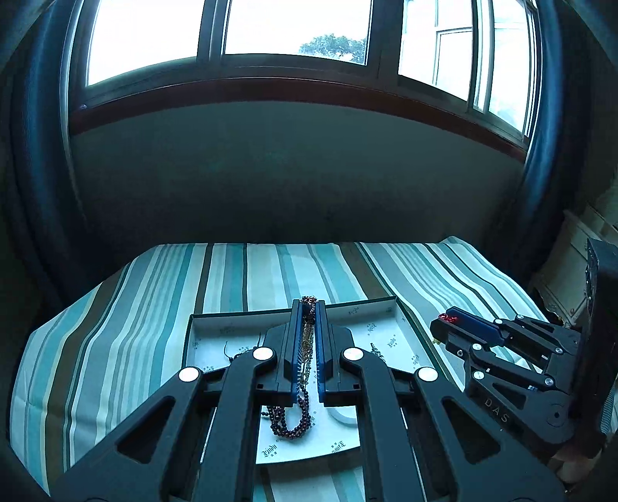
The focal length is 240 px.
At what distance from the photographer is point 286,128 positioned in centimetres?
60.8

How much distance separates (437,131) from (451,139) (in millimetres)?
81

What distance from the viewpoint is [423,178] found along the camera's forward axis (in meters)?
0.785

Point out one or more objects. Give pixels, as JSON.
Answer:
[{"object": "dark bead bracelet", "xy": [292, 418]}, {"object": "pale cabinet", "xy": [575, 266]}, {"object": "gold chain necklace", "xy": [306, 340]}]

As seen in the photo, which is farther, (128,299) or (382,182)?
(382,182)

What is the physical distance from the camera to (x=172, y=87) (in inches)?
18.04

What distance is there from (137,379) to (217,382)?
297 millimetres

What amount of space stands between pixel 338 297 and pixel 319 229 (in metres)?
0.426

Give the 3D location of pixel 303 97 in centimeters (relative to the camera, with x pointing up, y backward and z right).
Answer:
(42.1, -56.1, -1.5)

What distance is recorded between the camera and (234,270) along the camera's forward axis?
0.468 m

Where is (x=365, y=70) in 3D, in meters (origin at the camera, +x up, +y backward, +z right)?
(0.629, -0.644, 0.202)

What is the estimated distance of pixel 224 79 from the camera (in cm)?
48.9

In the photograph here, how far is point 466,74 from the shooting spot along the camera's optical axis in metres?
0.637

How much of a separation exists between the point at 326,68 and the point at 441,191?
2.080 ft

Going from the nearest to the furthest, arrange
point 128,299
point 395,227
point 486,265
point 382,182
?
point 128,299, point 486,265, point 382,182, point 395,227

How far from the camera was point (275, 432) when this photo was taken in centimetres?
20.8

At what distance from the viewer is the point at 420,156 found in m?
0.731

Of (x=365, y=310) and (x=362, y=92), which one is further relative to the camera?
(x=362, y=92)
